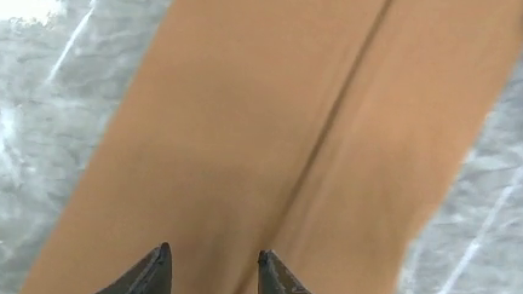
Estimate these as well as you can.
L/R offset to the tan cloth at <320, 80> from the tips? right by 4.8 centimetres
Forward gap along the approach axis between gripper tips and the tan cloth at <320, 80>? 11.7 centimetres
